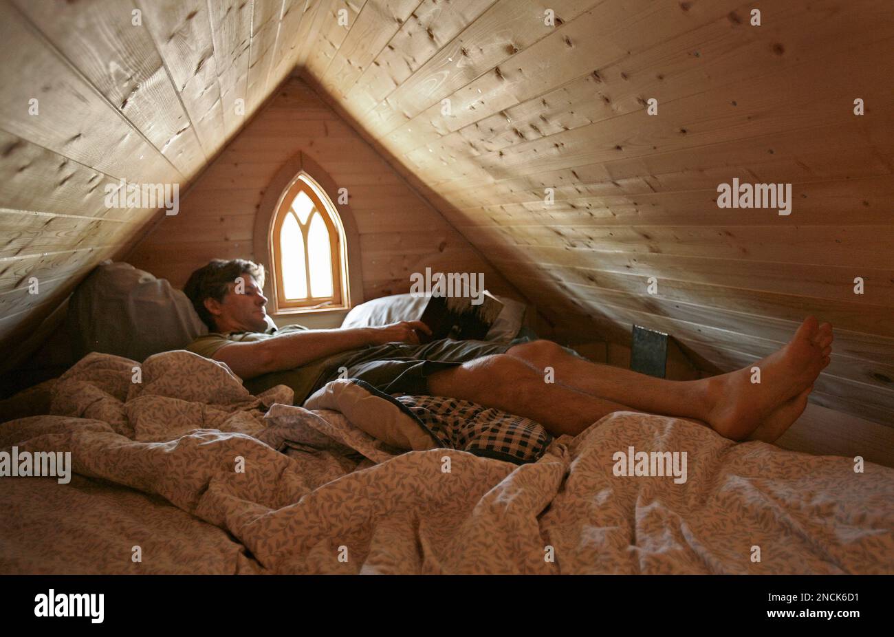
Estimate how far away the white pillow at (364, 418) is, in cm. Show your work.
Opposite edges: (319, 390), (442, 446)
Real size ≈ 33.8 cm
Size in the image = sqrt((442 - 319)^2 + (446 - 390)^2) = 135 px
Focal length ≈ 610 px
Distance from the camera = focal length * real size / size in the image = 610 * 33.8 / 135 = 152.7 cm
